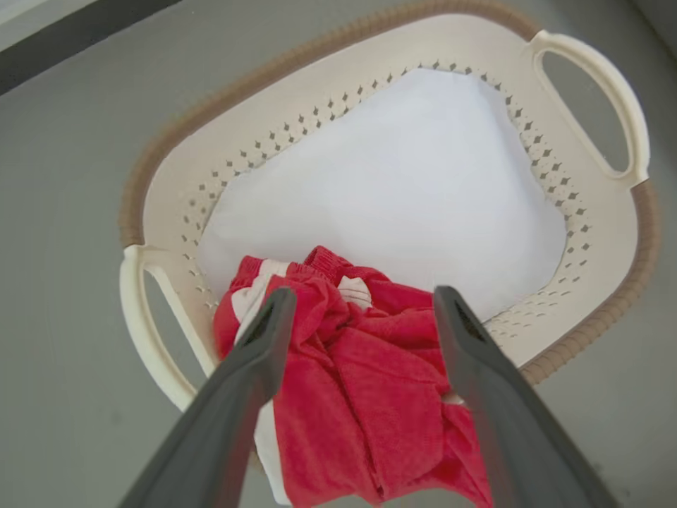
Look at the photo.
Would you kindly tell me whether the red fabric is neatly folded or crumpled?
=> Crumpled
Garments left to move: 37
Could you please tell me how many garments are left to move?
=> There are 37 garments left to move.
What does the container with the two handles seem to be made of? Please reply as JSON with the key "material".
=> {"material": "plastic"}
Depth reading at the spot at pixel (136,413)?
=> roughly 13.2 inches
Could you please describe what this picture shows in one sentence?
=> A two-fingered gripper is positioned over a crumpled red and white piece of fabric at the edge of a cream basket with a white lining, on a grey surface.
